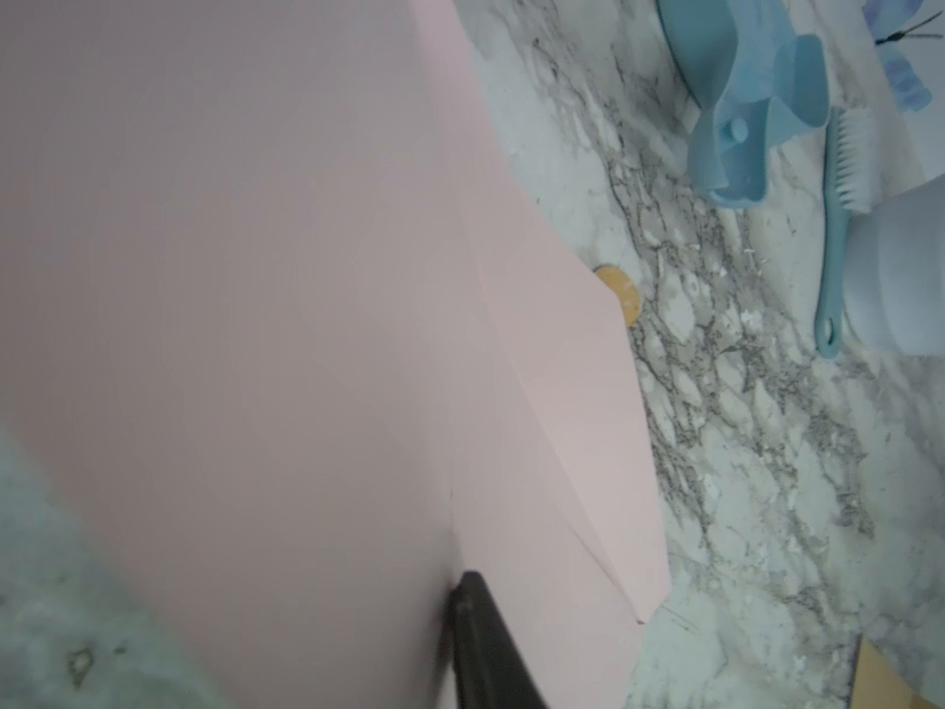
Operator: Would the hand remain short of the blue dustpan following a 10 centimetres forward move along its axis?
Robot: yes
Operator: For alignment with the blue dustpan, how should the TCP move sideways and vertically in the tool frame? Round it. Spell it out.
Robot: right by sixteen centimetres, then up by twelve centimetres
